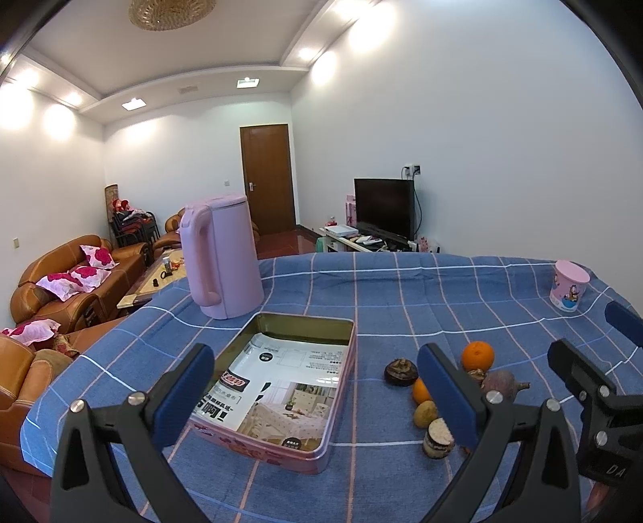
camera range to the pink electric kettle at (221,257) (centimetres) = 39
camera range to the point at (441,280) (centimetres) = 45
camera range to the orange at (477,355) (centimetres) = 24
camera range to the pink tin tray at (342,386) (centimetres) = 23
camera range to the point at (476,349) (centimetres) = 25
camera range to the point at (162,124) (centimetres) = 303
sensor-to-point at (347,157) distance (centimetres) = 247
